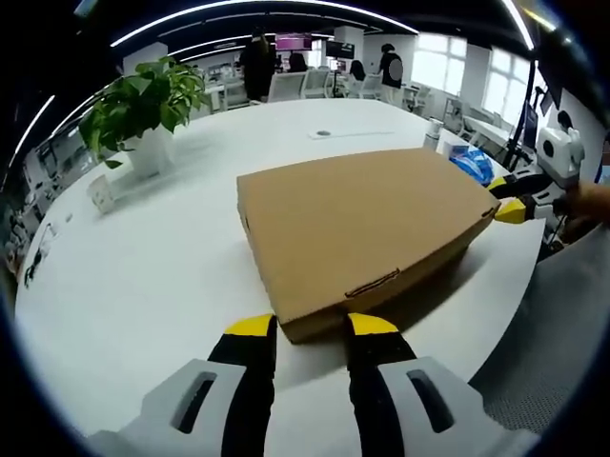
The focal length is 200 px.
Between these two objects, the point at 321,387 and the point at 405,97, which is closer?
the point at 321,387

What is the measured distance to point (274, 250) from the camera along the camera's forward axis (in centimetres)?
12.9

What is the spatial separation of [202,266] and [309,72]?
2830 mm

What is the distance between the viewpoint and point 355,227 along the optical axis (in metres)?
0.142

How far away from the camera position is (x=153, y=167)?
383 mm

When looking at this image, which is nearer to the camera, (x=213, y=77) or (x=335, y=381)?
(x=335, y=381)

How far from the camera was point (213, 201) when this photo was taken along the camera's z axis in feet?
1.025

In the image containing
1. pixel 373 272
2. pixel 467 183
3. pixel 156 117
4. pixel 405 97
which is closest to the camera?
pixel 373 272

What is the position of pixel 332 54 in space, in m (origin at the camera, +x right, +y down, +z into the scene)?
(0.369, -3.125, 2.671)

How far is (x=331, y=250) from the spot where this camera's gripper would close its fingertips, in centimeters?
3.8

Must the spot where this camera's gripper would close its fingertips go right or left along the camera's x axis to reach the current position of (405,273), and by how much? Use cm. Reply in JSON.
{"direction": "right", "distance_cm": 6.5}

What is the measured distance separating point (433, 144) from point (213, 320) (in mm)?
499

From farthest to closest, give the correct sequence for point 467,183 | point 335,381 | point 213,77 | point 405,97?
point 213,77 > point 405,97 > point 467,183 > point 335,381

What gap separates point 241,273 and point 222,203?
5.71 inches

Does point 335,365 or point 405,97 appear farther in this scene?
point 405,97

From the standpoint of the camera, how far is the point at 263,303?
19.5cm

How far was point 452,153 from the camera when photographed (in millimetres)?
408

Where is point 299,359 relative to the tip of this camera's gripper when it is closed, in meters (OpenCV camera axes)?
(-0.009, 0.072, 0.032)

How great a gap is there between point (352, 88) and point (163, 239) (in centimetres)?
333.6

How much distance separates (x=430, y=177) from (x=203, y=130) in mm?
752

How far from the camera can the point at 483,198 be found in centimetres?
17.7

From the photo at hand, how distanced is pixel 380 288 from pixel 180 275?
0.230 meters

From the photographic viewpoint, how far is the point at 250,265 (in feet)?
0.747

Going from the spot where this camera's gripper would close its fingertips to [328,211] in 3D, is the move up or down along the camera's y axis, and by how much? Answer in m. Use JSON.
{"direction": "up", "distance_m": 0.061}

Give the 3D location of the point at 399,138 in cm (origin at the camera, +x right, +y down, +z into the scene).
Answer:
(27.3, -27.1, 54.1)

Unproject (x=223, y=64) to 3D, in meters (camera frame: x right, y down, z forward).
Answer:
(-2.531, -4.635, 3.946)

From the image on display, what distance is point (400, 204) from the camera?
16.2 centimetres
